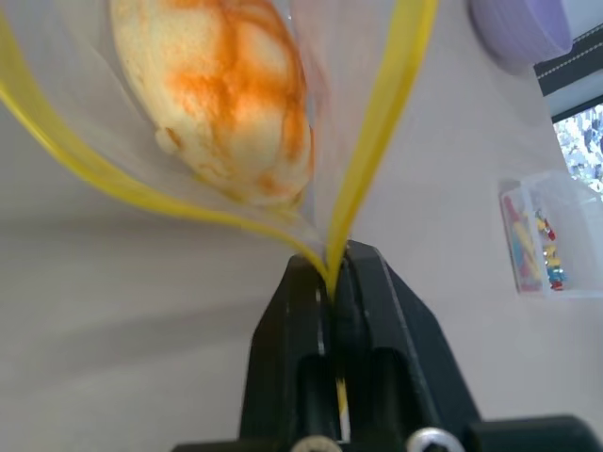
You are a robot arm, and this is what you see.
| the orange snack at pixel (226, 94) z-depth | 4.2 in |
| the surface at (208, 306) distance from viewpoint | 4.5 in |
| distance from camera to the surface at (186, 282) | 4.4 in |
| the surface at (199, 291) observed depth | 4.5 in |
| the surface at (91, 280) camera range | 3.9 in |
